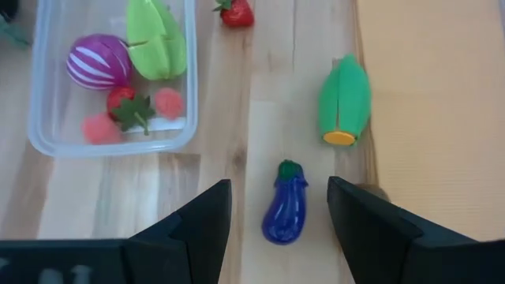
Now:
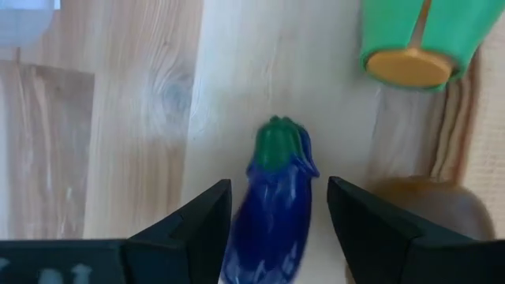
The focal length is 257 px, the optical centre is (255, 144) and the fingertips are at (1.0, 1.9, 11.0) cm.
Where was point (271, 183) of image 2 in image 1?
[286, 188]
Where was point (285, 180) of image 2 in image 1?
[291, 186]
